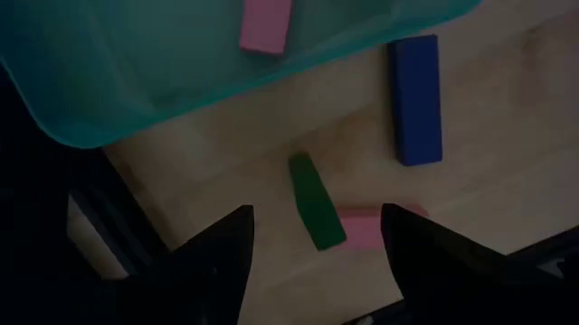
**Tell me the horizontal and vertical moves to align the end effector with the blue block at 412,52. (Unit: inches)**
2.2 inches to the right and 2.3 inches up, roughly.

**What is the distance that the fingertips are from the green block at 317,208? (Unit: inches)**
Distance is 0.8 inches.

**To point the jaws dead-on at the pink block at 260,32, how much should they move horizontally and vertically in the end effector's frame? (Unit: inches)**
To line the gripper up with the pink block at 260,32 in its own frame, it should move 1.1 inches to the left and 2.7 inches up.

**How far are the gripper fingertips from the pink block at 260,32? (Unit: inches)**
It's 4.0 inches.

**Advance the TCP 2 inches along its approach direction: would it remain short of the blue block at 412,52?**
yes

